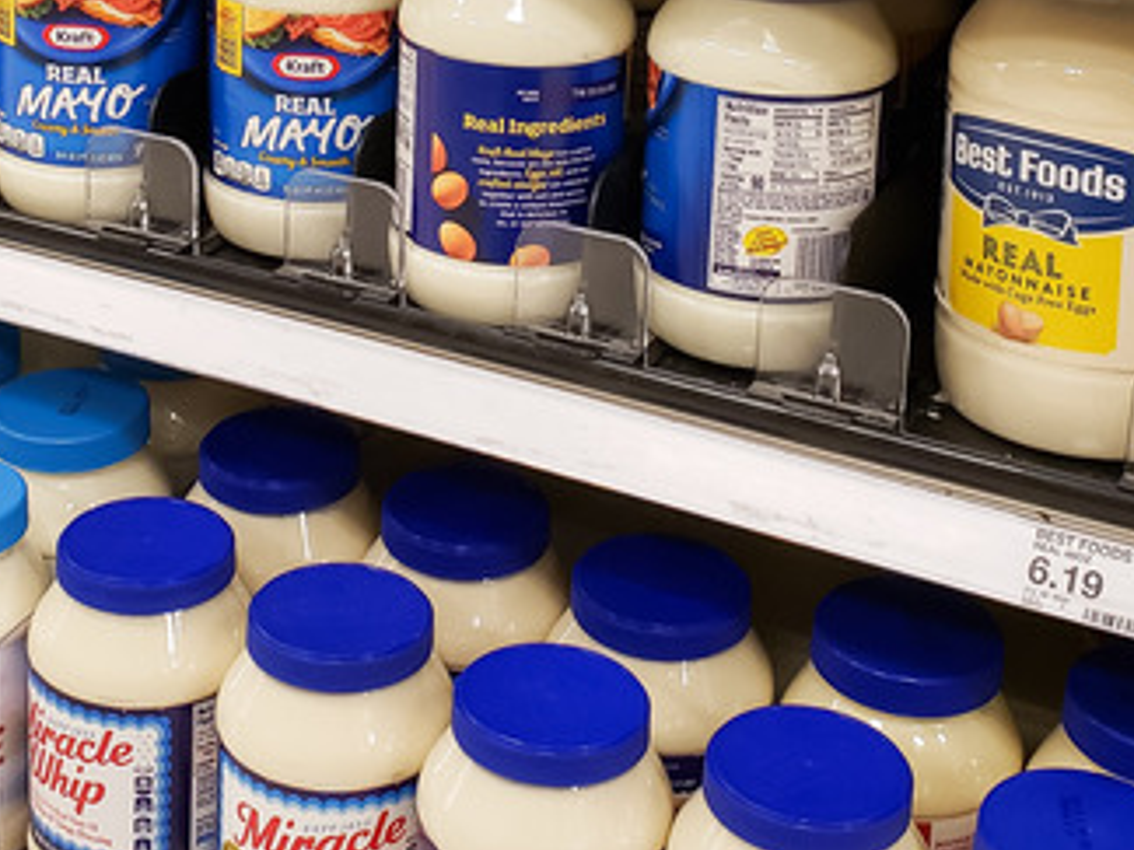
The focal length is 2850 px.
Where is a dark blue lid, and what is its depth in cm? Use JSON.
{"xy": [341, 627], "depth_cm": 129.2}
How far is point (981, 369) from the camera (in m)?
1.25
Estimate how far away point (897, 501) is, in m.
1.24
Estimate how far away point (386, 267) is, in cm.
138.6
